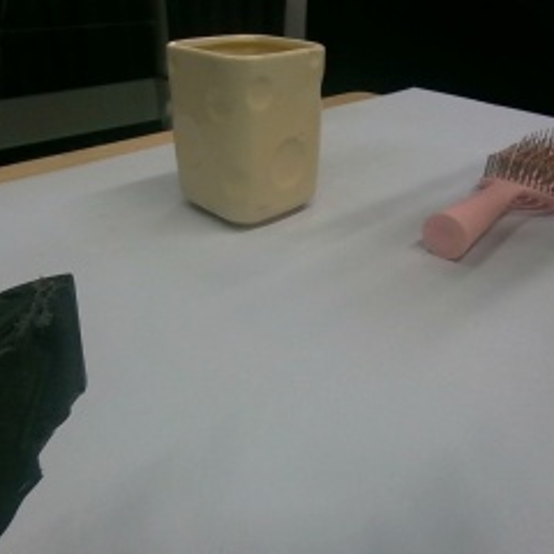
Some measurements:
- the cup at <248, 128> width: 9.7 cm
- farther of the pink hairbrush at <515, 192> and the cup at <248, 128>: the pink hairbrush
